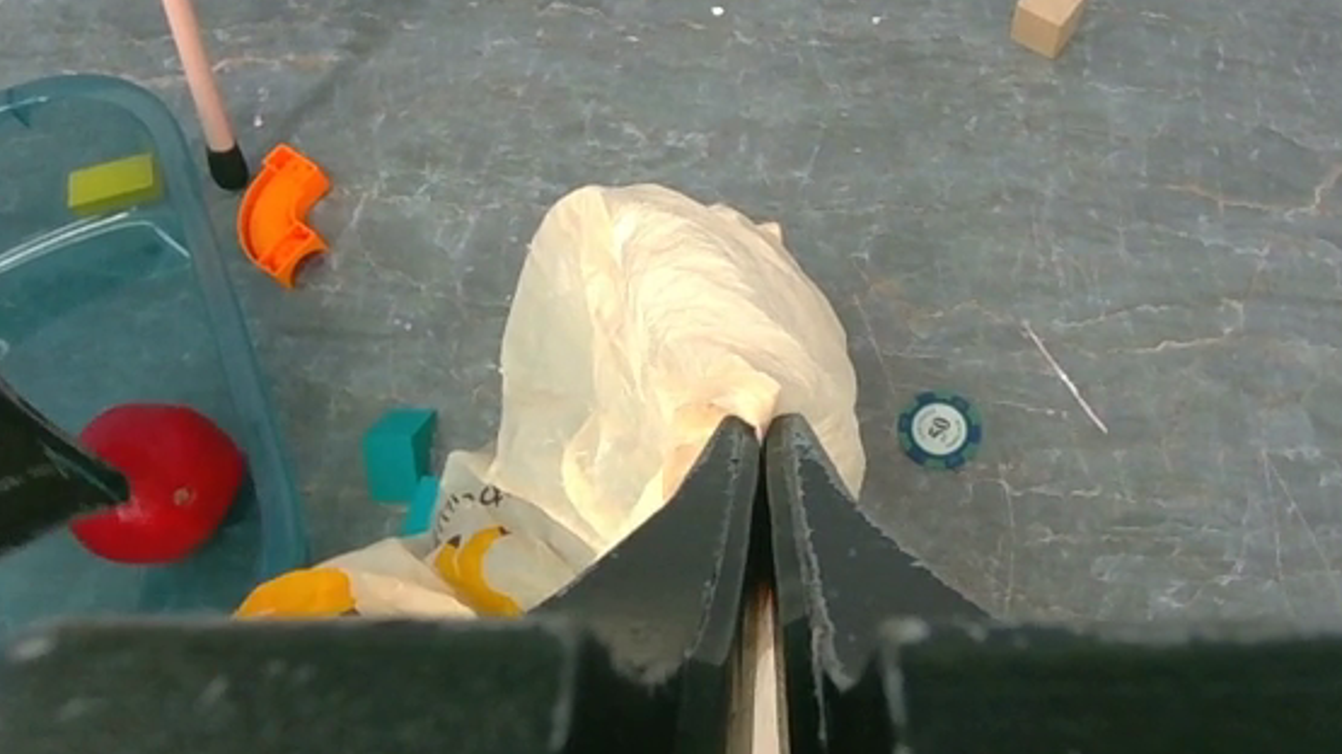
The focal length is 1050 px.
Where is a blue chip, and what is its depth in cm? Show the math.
Location: (939, 421)
Endpoints: (898, 430), (980, 430)
Size in pixels = 980 - 898 = 82 px
Physical size ~ 4.0 cm
Distance = focal length * physical size / size in pixels = 1050 * 4.0 / 82 = 51.2 cm
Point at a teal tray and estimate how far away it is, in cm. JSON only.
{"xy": [97, 298], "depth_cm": 58.0}
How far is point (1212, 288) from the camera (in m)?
0.540
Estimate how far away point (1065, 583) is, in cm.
47.7
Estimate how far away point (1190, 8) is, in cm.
62.4
